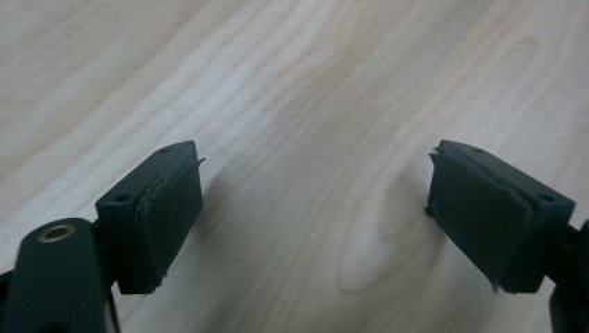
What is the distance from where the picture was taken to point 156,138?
11.2 centimetres

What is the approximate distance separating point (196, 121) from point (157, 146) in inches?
0.66

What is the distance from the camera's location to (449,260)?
97 millimetres

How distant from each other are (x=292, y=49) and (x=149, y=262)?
0.095 m

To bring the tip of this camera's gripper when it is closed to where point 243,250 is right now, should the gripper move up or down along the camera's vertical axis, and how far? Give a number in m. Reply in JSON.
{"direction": "down", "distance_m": 0.025}

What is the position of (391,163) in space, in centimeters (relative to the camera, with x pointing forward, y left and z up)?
(10.7, -3.4, 0.1)

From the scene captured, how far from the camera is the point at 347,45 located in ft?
0.404

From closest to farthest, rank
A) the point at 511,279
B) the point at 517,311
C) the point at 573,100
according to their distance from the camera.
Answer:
the point at 511,279 < the point at 517,311 < the point at 573,100

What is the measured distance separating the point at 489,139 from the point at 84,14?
0.569ft

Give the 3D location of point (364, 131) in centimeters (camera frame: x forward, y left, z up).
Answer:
(11.1, -2.6, 1.3)

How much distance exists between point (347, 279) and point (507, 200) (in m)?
0.052

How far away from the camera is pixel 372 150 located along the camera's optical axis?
109mm

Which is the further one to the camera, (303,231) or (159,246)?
(303,231)

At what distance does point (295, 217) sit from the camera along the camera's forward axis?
10.2cm

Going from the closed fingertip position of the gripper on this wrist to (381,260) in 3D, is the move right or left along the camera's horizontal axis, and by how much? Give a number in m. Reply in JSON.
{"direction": "right", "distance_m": 0.018}

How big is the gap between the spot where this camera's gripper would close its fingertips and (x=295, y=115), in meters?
0.023

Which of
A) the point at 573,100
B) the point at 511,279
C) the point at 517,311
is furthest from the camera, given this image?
the point at 573,100

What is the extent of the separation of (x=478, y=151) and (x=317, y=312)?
0.216 feet

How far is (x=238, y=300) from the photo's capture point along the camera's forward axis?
94mm

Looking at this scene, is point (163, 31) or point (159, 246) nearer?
point (159, 246)

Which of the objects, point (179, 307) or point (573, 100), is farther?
point (573, 100)

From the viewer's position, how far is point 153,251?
6.7cm

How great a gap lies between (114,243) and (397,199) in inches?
3.30

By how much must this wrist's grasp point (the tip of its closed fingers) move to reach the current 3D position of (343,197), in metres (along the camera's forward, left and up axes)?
(-0.008, -0.007, -0.009)

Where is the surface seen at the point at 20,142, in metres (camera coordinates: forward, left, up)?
(0.112, 0.103, 0.009)

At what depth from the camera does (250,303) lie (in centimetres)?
9.4

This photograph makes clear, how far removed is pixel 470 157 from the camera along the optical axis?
7.6 centimetres
